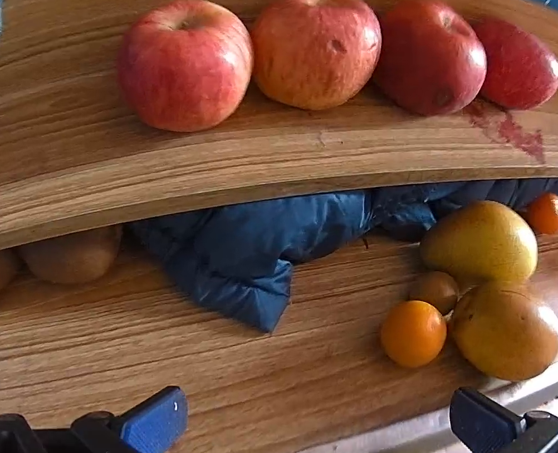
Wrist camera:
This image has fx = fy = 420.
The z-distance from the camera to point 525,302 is 0.184 m.
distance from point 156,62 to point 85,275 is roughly 0.112 m
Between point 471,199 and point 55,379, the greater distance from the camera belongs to point 471,199.
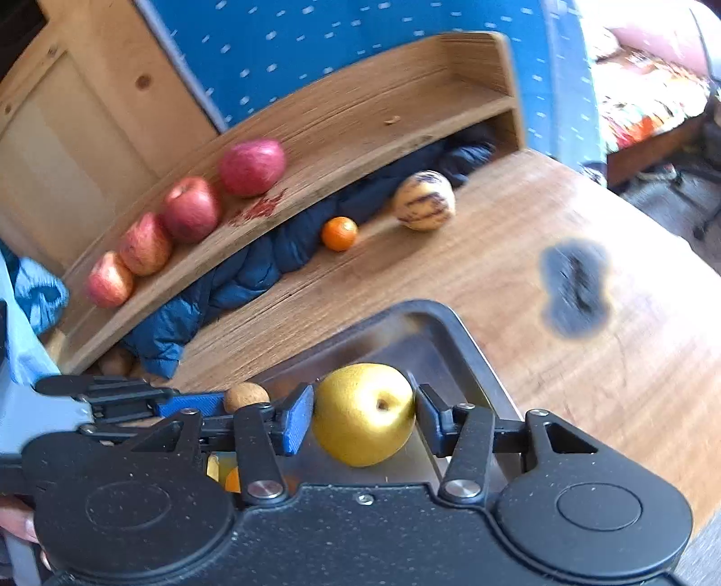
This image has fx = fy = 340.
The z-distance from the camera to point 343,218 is 0.308 m.
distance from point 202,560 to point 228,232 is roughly 0.308 m
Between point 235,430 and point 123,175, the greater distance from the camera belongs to point 123,175.
